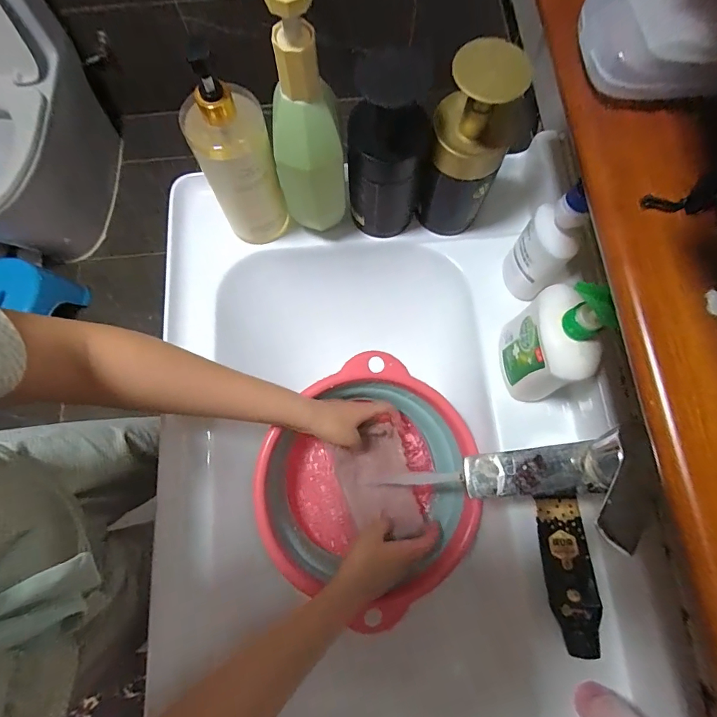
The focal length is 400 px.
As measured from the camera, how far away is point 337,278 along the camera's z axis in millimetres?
562

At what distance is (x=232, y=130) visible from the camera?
389 mm

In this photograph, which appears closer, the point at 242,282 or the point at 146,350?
the point at 146,350

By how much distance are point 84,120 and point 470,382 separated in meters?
1.50

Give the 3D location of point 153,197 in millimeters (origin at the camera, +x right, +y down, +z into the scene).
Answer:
(-752, -594, 1486)

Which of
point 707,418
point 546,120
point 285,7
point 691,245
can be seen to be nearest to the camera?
point 707,418

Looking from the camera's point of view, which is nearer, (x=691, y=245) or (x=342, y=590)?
(x=691, y=245)

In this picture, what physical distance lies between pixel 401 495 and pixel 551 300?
29.9 centimetres

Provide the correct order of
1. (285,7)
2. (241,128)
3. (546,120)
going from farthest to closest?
1. (546,120)
2. (241,128)
3. (285,7)

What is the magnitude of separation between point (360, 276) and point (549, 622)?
46.5cm

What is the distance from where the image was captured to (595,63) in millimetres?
239

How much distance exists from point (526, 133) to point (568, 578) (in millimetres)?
564

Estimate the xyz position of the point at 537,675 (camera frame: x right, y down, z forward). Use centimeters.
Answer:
(18.6, 32.8, 41.9)

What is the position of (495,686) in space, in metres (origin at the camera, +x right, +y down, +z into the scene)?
(0.145, 0.347, 0.427)

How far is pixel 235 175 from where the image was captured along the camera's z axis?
408mm

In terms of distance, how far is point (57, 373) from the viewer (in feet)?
1.01

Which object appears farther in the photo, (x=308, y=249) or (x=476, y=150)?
(x=308, y=249)

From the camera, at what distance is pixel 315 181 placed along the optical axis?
429 millimetres

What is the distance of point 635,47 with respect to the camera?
0.23 meters

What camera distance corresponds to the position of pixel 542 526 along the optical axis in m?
0.44

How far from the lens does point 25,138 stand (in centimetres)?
127.0

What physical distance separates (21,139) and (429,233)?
1465 mm

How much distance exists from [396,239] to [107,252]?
137.7 centimetres
